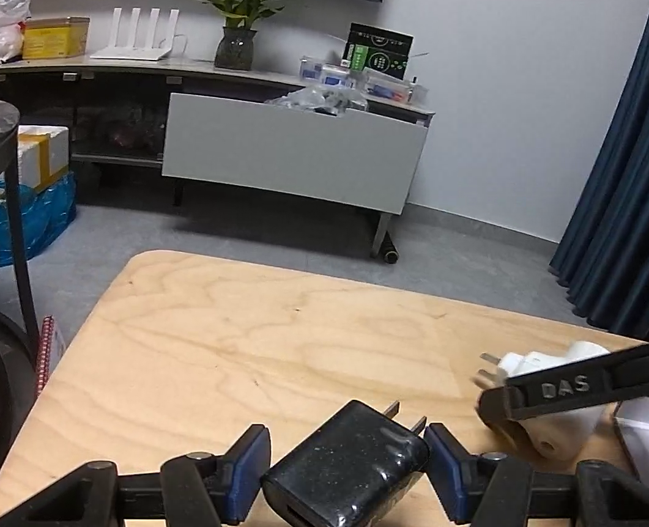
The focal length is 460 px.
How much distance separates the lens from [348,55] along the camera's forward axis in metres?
1.30

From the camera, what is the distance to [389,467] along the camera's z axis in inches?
4.84

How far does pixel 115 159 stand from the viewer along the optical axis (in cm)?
114.1

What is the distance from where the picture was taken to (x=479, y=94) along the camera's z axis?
1.41m

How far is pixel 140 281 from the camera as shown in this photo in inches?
11.67

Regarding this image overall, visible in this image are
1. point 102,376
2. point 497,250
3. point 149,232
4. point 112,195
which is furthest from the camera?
point 497,250

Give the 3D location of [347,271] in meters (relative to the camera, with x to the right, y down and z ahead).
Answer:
(0.060, 0.020, 1.213)

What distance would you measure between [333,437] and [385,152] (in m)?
0.99

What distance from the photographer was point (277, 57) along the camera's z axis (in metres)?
1.36

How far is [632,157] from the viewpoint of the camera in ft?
3.93

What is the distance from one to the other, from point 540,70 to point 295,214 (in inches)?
38.51

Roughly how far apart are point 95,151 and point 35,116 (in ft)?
0.72

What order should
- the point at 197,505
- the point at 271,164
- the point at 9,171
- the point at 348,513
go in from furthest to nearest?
the point at 271,164 > the point at 9,171 > the point at 348,513 > the point at 197,505

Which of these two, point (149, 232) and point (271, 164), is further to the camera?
point (149, 232)

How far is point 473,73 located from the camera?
1379mm

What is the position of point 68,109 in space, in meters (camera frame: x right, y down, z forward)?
(-0.695, -0.444, 1.054)

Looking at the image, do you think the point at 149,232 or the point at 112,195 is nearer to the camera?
the point at 149,232

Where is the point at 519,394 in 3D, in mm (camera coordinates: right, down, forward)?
(89, 58, 188)

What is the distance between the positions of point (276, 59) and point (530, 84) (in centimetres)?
84.5

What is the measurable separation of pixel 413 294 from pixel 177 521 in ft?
1.00

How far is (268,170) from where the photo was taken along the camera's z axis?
3.508ft

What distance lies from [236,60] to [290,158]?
367 mm

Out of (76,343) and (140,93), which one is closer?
(76,343)
